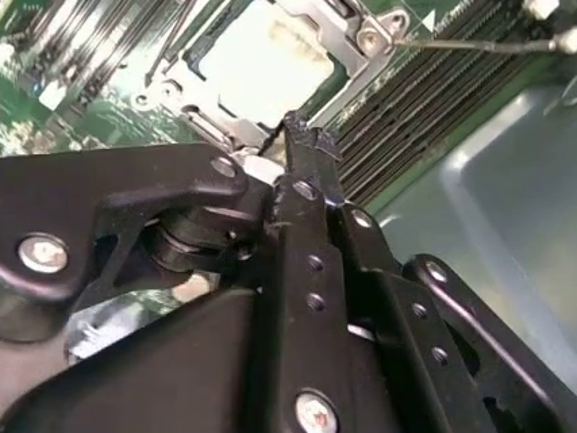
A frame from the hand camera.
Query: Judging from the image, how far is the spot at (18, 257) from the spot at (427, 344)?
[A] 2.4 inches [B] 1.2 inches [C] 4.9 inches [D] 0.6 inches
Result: A
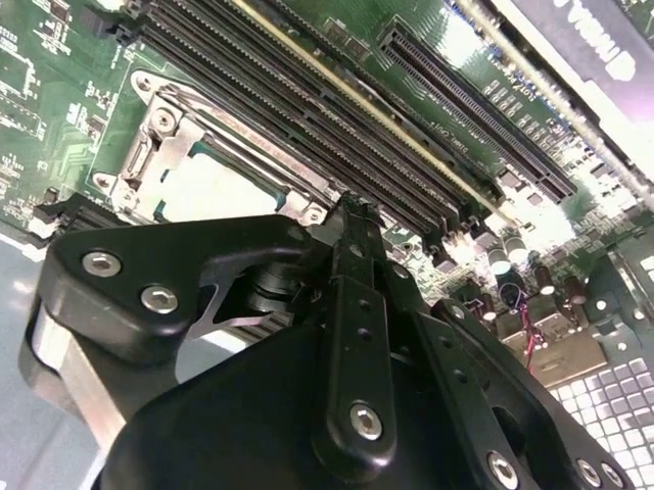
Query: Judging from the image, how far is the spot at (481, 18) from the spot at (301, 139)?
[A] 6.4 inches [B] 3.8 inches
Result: B
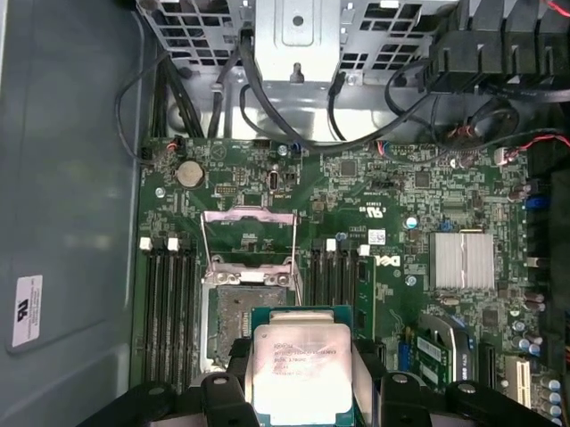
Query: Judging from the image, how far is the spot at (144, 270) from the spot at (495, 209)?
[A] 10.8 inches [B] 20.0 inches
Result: A
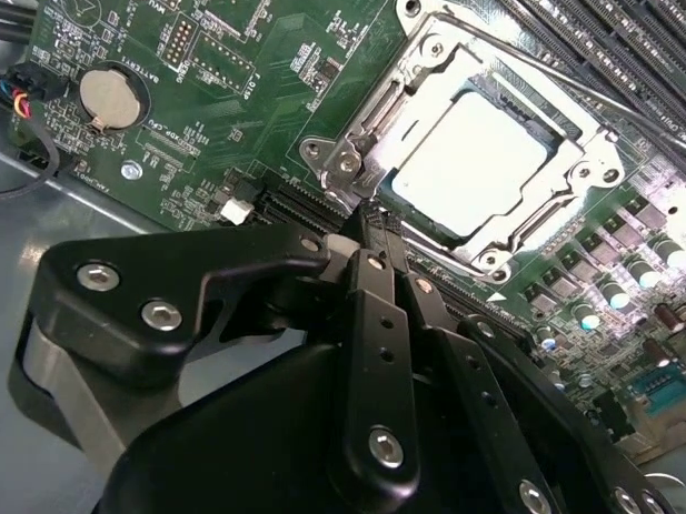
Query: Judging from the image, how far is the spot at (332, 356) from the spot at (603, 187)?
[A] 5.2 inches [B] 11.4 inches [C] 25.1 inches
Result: A
